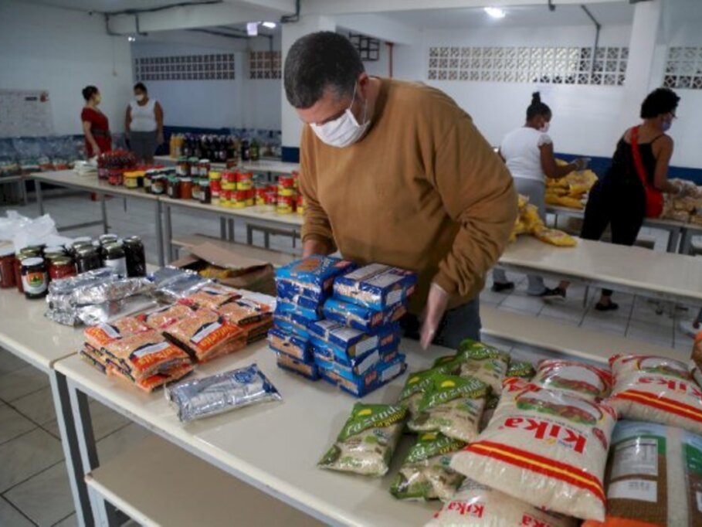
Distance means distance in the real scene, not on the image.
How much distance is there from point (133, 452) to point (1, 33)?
841 cm

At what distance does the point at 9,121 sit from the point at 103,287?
7.76m

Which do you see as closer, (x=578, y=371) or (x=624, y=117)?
(x=578, y=371)

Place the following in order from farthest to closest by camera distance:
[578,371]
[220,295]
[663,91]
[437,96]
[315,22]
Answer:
[315,22]
[663,91]
[220,295]
[437,96]
[578,371]

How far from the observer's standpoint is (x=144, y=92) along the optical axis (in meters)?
7.36

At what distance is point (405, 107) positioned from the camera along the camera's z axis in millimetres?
1391

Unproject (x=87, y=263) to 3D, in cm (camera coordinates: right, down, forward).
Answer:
(-97, 0, 190)

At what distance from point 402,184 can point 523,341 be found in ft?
4.17

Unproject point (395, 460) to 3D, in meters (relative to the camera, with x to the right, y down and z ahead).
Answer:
(0.09, 0.41, 1.04)

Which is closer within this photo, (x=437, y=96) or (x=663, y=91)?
(x=437, y=96)

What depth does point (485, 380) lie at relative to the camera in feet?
3.78

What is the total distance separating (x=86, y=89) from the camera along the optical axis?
6.85 m

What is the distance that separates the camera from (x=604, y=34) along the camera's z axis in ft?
24.6

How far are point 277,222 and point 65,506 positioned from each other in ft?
6.62

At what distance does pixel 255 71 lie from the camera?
1075 cm

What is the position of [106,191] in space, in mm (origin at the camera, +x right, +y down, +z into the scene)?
(-2107, -625, 4442)

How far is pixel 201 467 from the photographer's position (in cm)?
152

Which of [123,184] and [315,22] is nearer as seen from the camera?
[123,184]

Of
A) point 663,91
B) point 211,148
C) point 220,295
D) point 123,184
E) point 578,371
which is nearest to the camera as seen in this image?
point 578,371

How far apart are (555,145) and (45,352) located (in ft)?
27.1

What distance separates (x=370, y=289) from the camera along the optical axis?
1.23 metres

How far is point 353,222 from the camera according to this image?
1.55 meters

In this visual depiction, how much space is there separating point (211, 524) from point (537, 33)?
28.0 ft
